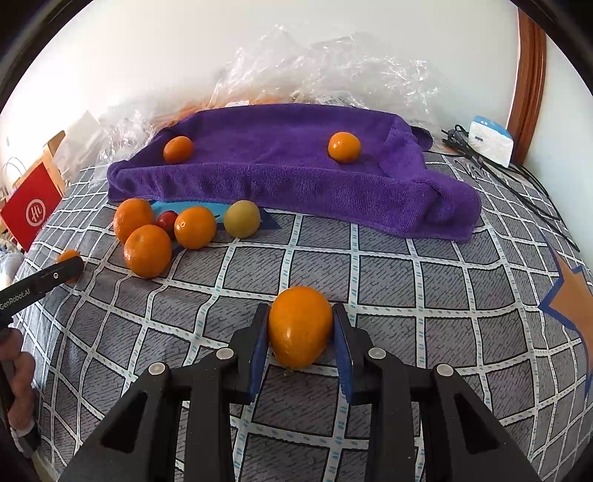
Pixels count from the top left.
Taking depth into account, what's the distance between point (289, 159) and the orange located at (300, 326)?
[A] 132 mm
[B] 188 mm
B
Quick one: depth of the orange located at (300, 326)?
[A] 63 mm
[B] 142 mm
[C] 95 mm
[D] 42 mm
C
Quick check: how far is point (347, 358) from point (362, 345)? Roughly is fine.
9 mm
